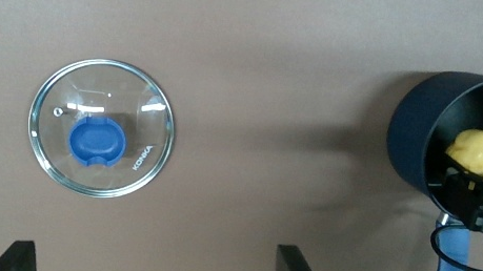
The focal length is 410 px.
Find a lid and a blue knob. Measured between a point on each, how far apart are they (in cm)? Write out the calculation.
Lid: pixel (100, 117), depth ≈ 48.9 cm
Blue knob: pixel (98, 141), depth ≈ 44.6 cm
Difference in the image plane ≈ 2.7 cm
Depth difference = 48.9 - 44.6 = 4.3 cm
Total distance = √(difference in the image plane² + depth difference²) = √(2.7² + 4.3²) = 5.1 cm
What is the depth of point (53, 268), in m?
0.53
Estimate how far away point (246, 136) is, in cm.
50.6
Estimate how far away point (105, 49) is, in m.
0.47
